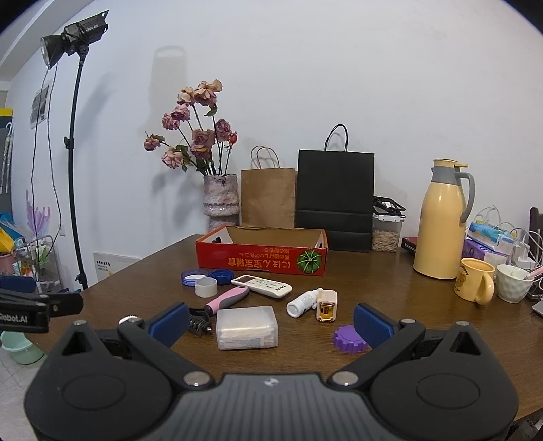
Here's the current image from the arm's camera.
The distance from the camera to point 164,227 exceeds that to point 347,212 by 29.7 centimeters.
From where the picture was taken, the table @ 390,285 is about 53.4 centimeters away.
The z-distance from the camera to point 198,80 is 86.0 centimeters.
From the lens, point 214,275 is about 53.2 centimeters away.
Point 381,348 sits 6.9 centimeters from the camera.
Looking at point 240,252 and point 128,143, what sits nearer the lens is point 240,252.
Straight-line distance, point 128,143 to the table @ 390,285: 122.8 centimeters.
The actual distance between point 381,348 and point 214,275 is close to 49.1 centimeters.
